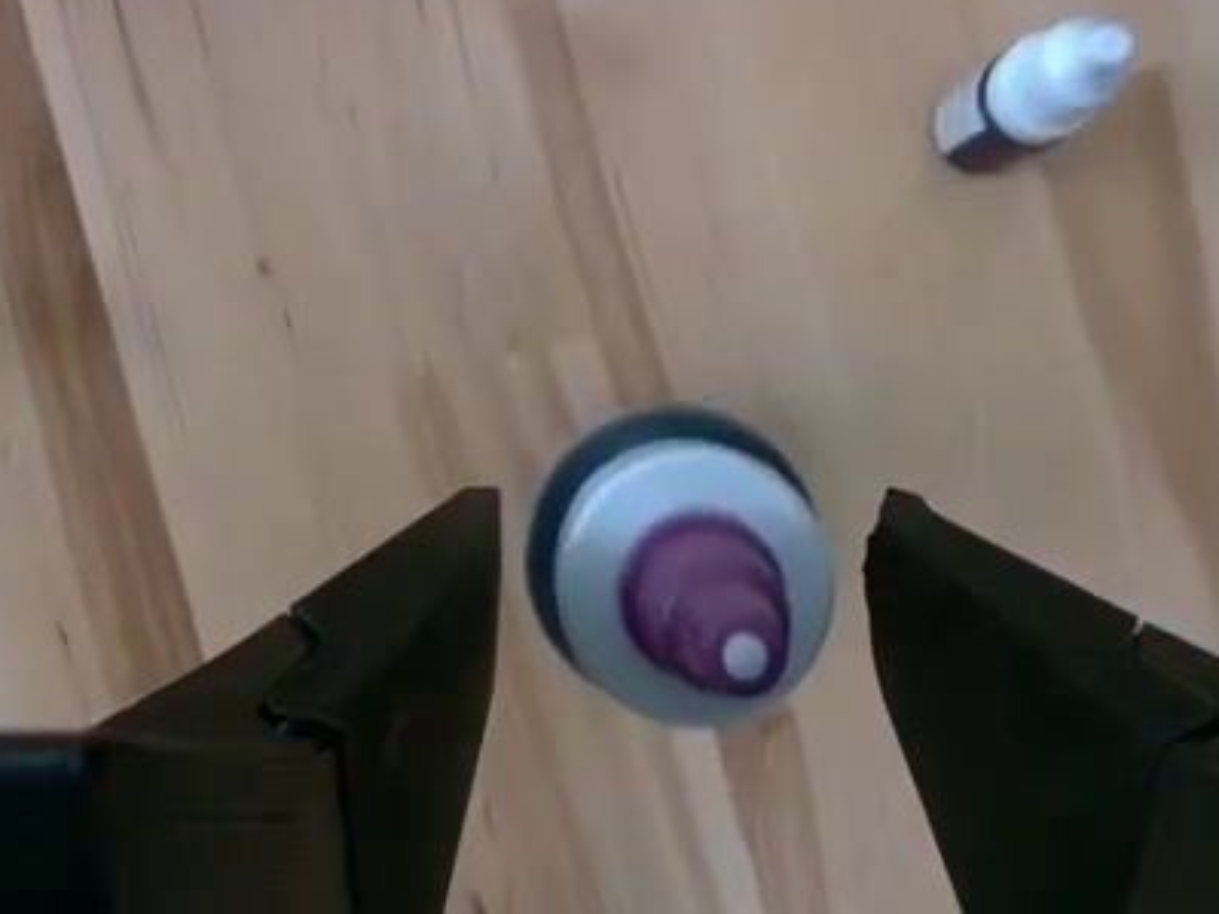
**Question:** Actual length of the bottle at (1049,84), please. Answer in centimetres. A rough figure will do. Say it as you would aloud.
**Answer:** four centimetres

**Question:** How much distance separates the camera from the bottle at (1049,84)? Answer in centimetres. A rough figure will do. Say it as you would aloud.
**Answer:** sixteen centimetres

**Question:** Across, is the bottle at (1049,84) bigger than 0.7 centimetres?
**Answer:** yes

